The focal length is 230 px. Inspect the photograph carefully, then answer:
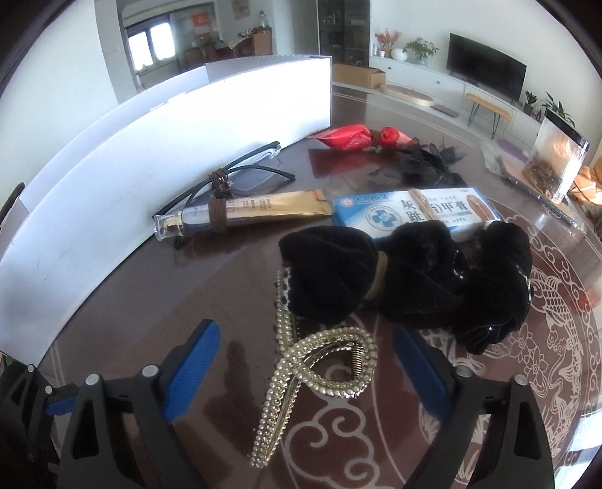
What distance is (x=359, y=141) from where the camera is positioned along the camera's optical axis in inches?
8.75

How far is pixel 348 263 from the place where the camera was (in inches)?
4.04

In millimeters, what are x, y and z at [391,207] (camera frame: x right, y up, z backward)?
(58, 34, -147)

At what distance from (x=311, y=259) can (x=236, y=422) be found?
0.10 meters

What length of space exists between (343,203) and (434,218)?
0.208ft

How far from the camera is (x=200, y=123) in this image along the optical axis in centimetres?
15.8

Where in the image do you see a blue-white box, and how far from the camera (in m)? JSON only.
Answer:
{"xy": [414, 213], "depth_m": 0.144}

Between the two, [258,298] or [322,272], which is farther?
[258,298]

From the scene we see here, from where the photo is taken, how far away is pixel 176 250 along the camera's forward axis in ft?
0.56

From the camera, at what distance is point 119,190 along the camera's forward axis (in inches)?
5.25

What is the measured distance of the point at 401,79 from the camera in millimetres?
1910

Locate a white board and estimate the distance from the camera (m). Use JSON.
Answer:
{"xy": [158, 150], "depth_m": 0.143}

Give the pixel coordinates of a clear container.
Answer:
(557,158)

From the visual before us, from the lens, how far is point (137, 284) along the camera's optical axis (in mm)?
152

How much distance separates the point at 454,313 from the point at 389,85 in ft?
9.46

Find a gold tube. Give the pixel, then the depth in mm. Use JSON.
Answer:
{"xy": [248, 213], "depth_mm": 164}

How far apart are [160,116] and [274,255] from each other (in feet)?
0.47

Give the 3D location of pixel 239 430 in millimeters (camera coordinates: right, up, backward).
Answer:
(-36, -93, -96)

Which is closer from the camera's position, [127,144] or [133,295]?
[127,144]

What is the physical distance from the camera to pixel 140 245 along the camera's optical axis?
0.579ft

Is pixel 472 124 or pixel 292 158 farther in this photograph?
pixel 472 124
